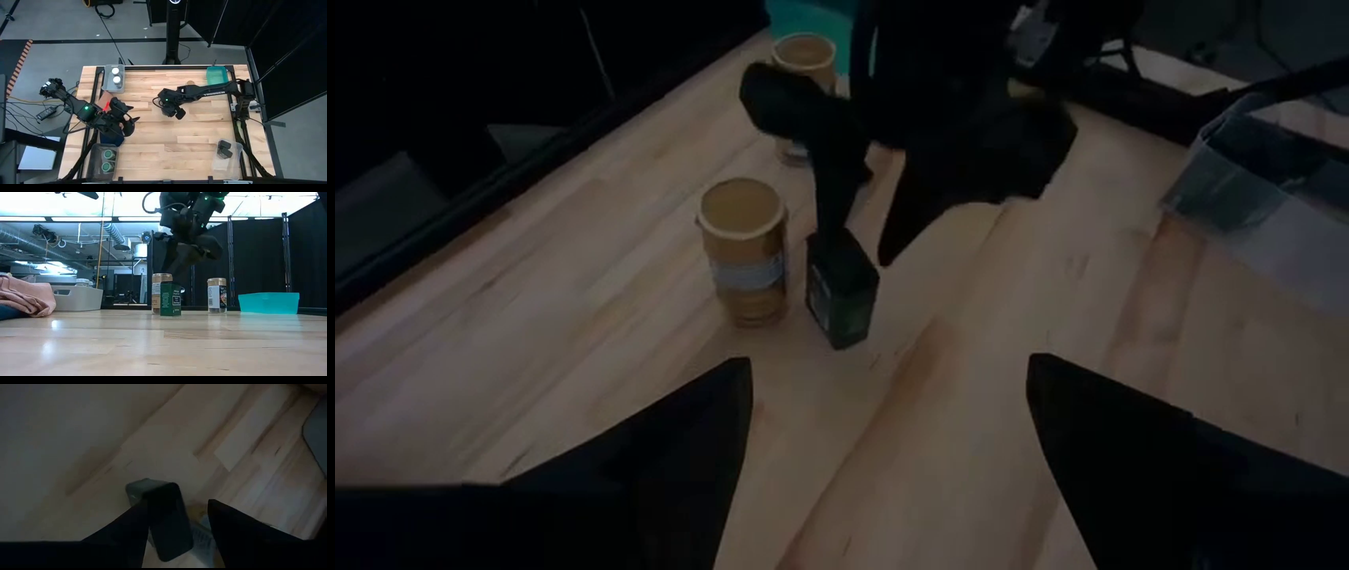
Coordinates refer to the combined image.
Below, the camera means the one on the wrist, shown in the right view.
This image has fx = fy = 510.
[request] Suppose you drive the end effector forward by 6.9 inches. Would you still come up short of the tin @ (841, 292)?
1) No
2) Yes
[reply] 2)
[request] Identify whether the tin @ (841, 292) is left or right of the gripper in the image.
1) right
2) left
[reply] 2)
